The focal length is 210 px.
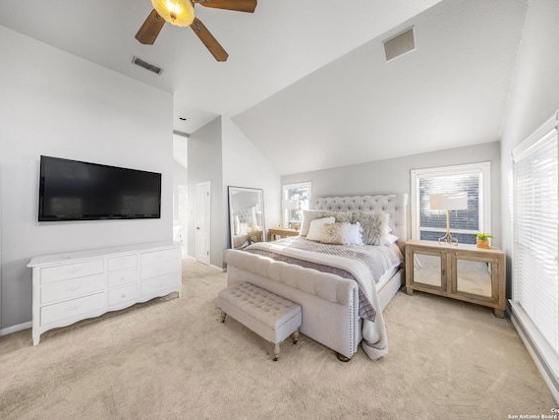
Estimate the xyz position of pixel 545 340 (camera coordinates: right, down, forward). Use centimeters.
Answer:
(213, 105, 167)

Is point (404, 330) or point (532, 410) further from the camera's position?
point (404, 330)

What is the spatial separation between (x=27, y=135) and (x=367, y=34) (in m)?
3.90

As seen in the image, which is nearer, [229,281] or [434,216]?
[229,281]

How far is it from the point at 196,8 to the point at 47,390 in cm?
337

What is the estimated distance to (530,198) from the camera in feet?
6.50

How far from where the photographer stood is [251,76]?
2.93m

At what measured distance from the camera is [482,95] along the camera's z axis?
257 cm

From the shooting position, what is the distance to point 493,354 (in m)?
1.82

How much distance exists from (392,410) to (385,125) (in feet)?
11.4

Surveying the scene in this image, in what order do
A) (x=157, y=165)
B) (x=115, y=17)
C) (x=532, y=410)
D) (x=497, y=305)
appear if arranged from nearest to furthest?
(x=532, y=410) → (x=115, y=17) → (x=497, y=305) → (x=157, y=165)

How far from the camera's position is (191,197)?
507cm

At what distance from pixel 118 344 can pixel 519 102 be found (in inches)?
186

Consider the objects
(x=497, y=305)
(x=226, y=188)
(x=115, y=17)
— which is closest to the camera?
(x=115, y=17)

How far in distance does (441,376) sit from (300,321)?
3.77 ft

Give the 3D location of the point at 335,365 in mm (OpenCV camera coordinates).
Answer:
(468, 1305, 1737)

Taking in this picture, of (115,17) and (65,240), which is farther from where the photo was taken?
(65,240)

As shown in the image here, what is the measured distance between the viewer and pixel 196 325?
7.61 ft

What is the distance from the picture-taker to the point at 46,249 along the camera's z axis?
7.75 feet

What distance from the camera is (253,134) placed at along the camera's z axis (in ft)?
15.0

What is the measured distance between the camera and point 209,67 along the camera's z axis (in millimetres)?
2755

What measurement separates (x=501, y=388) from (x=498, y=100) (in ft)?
10.0

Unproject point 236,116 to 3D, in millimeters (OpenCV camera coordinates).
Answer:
(-898, -1927, 4242)
